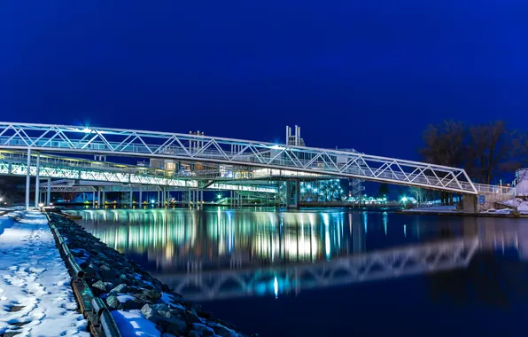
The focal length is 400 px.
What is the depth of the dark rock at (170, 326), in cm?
533.2
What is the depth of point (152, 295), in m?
7.12
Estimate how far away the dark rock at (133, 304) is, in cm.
597.3
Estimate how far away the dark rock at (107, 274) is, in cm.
835.5
